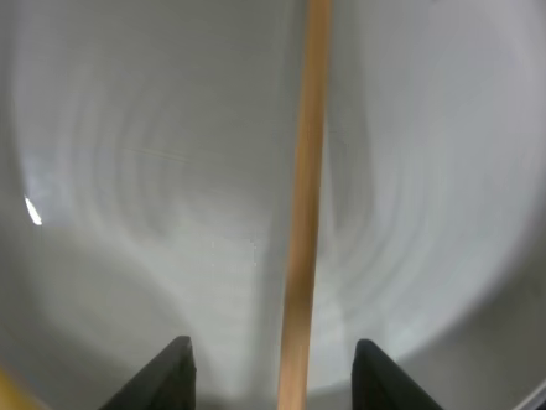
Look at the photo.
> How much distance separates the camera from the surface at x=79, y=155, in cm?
I'd estimate 12.2 cm.
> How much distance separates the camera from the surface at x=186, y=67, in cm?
I'd estimate 11.2 cm.
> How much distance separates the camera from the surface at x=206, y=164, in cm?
I'd estimate 11.8 cm.
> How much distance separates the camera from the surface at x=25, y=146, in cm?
I'd estimate 12.3 cm.
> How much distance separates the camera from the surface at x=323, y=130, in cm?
I'd estimate 11.1 cm.
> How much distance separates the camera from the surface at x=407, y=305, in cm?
I'd estimate 12.0 cm.
